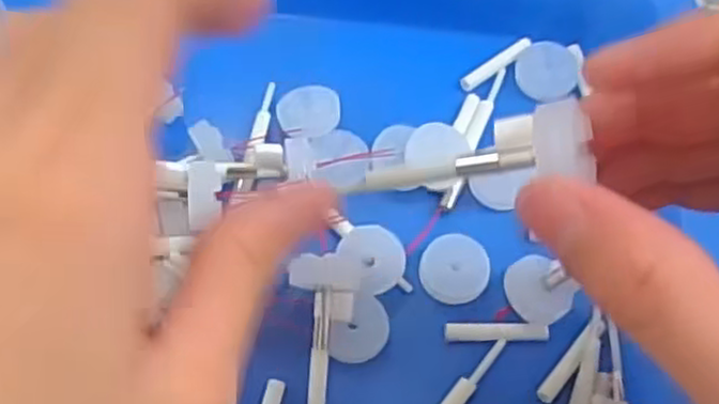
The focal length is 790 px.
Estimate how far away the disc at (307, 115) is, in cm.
26.4
